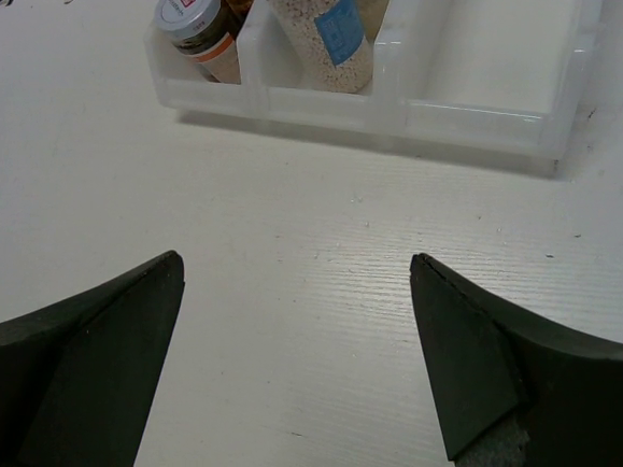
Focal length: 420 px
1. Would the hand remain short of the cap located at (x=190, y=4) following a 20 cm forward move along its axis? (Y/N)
Y
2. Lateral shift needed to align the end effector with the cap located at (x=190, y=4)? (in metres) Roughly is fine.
Left by 0.10 m
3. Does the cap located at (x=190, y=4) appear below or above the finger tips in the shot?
Above
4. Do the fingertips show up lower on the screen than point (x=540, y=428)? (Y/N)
N
